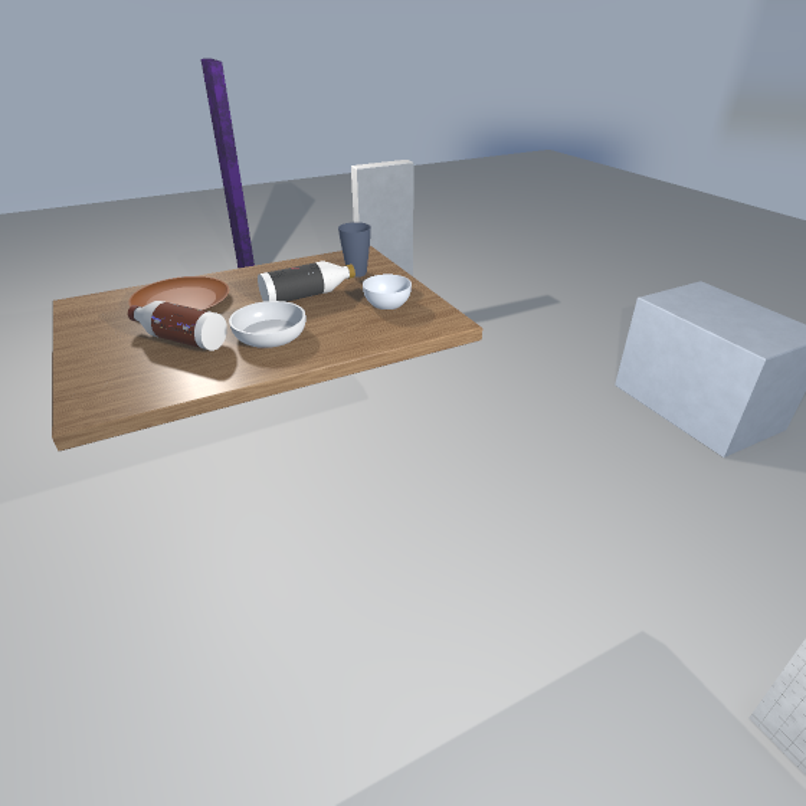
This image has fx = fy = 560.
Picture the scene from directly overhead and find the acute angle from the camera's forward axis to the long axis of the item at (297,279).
59°
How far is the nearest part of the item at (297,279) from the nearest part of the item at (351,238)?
2.9 cm
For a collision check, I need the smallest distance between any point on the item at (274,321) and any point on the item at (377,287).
13.9 cm
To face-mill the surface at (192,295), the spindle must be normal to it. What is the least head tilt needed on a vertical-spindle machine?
0°
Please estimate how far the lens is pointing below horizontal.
35°
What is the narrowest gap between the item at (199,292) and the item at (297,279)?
6.6 cm
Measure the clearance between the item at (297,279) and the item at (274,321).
3.2 cm
